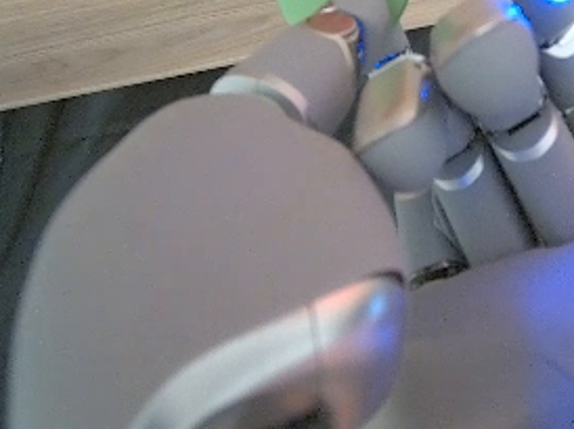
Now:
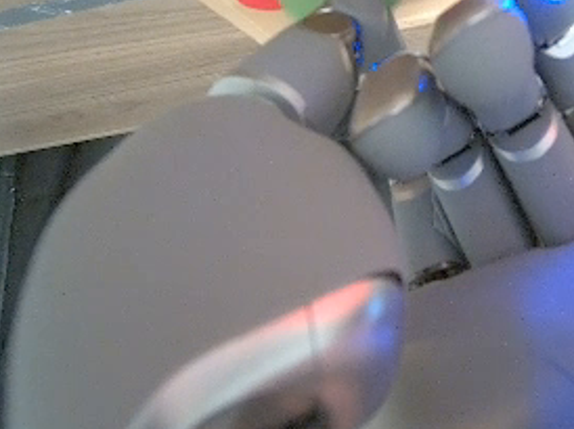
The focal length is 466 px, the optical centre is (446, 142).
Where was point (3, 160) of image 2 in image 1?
out of view
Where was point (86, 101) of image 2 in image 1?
[68, 44]
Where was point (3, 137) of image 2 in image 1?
out of view
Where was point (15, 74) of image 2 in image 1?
out of view
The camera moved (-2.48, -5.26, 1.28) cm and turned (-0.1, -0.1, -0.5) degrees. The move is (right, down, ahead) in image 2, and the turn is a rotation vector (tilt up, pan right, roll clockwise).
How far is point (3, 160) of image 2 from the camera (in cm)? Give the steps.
Match in image 1: out of view, so can't triangulate
Depth by eye ≈ 61.9 cm
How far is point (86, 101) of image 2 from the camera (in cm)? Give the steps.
Match in image 1: (68, 44)
Lens distortion: small, but non-square pixels can throw off triangulation
Depth by eye ≈ 41.2 cm
